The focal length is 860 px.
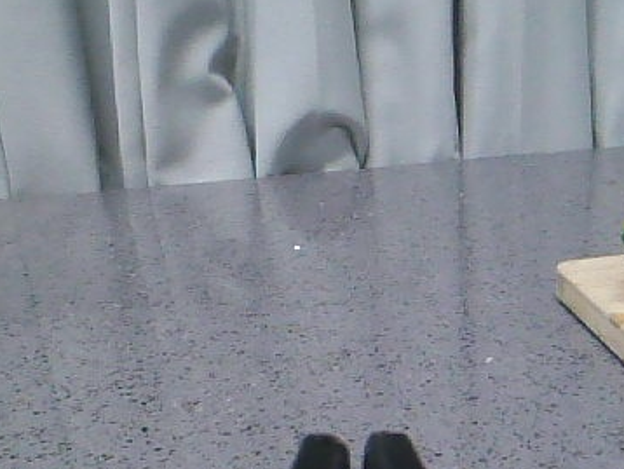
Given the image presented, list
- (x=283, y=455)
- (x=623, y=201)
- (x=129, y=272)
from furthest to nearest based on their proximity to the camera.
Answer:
(x=623, y=201) > (x=129, y=272) > (x=283, y=455)

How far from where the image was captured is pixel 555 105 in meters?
0.734

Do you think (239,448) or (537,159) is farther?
(537,159)

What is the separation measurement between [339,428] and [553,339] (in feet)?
0.392

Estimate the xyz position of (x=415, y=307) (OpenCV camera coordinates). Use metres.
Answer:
(0.054, 0.038, 0.440)

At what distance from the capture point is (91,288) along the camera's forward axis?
50.6cm

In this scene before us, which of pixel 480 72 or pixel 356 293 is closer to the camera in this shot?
pixel 356 293

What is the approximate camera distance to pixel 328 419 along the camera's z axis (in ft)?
1.111

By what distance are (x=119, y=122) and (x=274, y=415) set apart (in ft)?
1.428

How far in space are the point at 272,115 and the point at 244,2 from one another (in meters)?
0.094

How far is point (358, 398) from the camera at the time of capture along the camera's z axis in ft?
1.159

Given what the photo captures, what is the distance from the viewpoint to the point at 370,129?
0.743 m

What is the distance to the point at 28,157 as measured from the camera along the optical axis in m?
0.721

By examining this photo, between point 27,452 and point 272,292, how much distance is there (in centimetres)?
17.5

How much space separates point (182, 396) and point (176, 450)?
0.045 m

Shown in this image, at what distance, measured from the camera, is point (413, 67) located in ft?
2.365

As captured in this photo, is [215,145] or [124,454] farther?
[215,145]

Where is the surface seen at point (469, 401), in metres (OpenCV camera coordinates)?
(0.063, 0.067, 0.342)

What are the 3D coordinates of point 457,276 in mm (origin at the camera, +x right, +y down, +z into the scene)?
(82, 24, 479)

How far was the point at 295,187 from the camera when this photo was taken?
0.696 meters

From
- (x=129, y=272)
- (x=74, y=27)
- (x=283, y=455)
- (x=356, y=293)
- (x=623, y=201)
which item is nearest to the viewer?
(x=283, y=455)

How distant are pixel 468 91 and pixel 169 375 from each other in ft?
1.443

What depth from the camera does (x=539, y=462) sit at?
0.973 feet
